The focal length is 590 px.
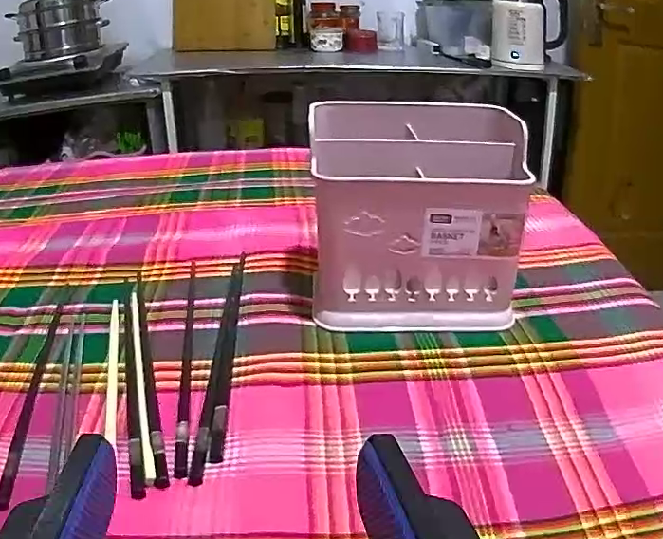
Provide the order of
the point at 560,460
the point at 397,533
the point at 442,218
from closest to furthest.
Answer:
the point at 397,533 → the point at 560,460 → the point at 442,218

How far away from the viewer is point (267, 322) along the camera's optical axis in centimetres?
41.5

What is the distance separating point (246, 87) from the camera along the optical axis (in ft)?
5.56

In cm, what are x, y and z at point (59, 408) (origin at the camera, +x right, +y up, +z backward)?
(-16.7, -8.6, -32.6)

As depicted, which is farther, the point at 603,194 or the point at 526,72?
the point at 603,194

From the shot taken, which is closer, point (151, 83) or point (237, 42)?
point (151, 83)

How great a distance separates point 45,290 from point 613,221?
1.74 metres

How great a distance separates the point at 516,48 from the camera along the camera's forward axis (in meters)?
1.39

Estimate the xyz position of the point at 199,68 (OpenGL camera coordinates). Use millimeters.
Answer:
(-314, 505, -1373)

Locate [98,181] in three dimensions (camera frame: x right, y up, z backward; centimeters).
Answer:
(-29.6, 11.6, -70.2)

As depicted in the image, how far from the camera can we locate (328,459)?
300 millimetres

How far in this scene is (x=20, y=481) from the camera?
0.27 m

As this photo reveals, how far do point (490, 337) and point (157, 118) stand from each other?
1207 mm

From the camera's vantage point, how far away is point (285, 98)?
68.28 inches

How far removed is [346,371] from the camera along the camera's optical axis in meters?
0.37

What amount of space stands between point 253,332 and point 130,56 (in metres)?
1.60

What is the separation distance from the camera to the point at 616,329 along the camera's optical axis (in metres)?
0.41

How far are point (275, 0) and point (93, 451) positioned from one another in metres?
1.77

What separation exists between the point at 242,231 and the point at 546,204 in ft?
1.10

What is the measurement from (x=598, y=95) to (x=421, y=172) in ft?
4.63

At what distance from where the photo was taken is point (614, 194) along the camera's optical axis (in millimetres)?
1685

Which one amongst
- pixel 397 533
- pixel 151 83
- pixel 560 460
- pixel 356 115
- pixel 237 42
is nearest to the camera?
pixel 397 533

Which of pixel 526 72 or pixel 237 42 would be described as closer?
pixel 526 72
